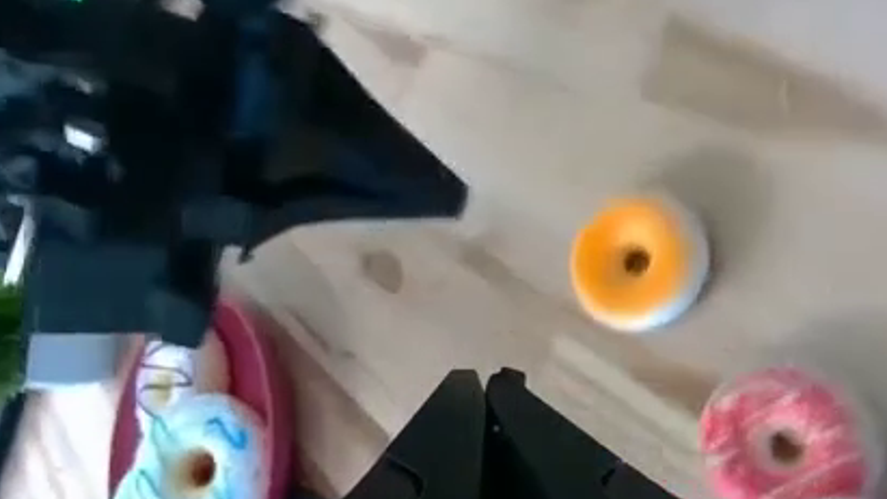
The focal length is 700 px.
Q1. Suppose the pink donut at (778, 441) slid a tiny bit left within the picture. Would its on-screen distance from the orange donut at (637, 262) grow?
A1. No.

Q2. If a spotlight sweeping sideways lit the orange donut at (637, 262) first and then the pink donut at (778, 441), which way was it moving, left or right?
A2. Right.

